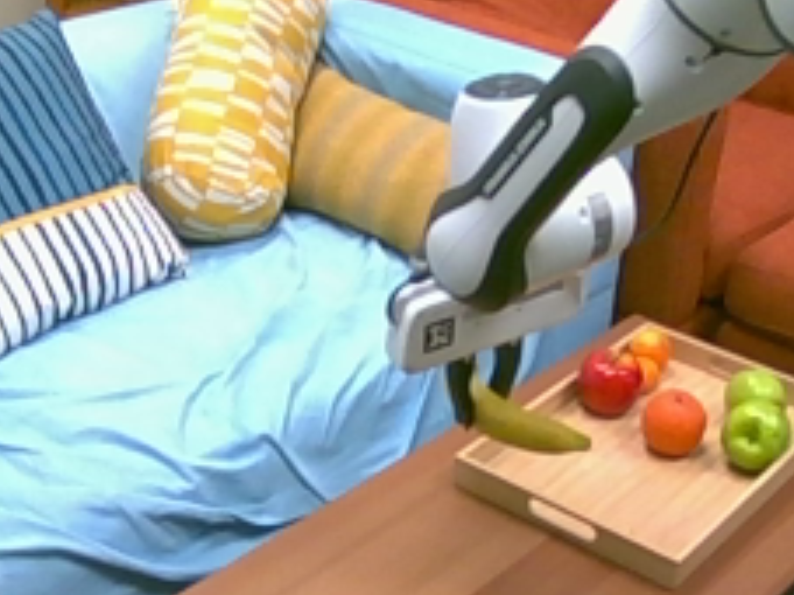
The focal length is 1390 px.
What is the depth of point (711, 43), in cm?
88.9
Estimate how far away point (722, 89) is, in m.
0.92
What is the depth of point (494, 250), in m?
1.03
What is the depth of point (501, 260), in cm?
103.5
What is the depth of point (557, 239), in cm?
106.1
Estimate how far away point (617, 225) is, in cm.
110.0
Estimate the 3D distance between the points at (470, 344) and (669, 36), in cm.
41.4
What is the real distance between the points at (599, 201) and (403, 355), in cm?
23.6
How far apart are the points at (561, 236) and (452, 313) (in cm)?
18.8
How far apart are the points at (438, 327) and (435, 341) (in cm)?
1.3
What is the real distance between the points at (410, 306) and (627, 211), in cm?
20.9
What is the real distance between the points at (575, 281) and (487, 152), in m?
0.20
